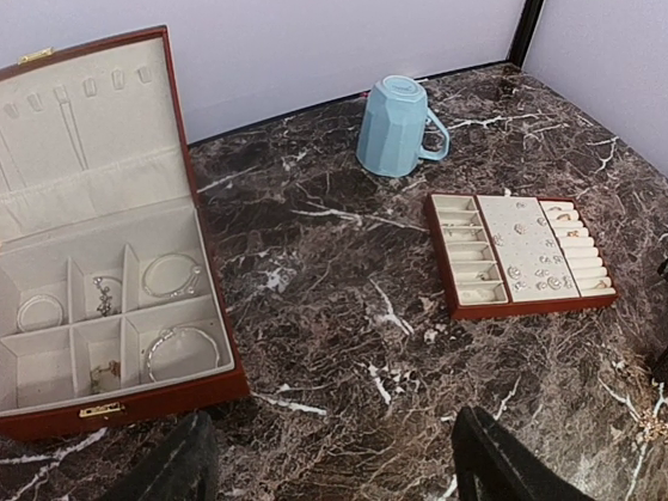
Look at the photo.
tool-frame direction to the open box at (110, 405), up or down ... down
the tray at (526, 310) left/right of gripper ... right
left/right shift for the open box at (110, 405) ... 163 mm to the left
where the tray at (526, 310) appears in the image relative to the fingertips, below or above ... above
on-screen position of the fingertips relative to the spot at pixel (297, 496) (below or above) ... above
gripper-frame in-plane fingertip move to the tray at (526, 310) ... 200 mm to the right, then 156 mm down
